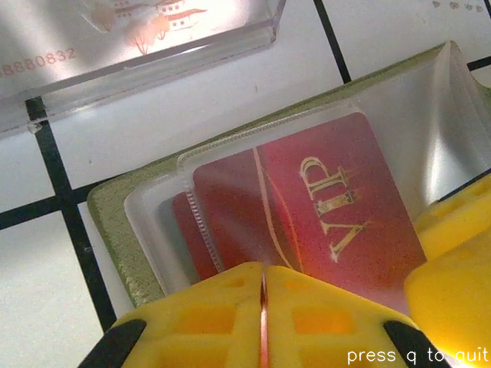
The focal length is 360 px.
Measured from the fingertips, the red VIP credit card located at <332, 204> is 0.029m away.
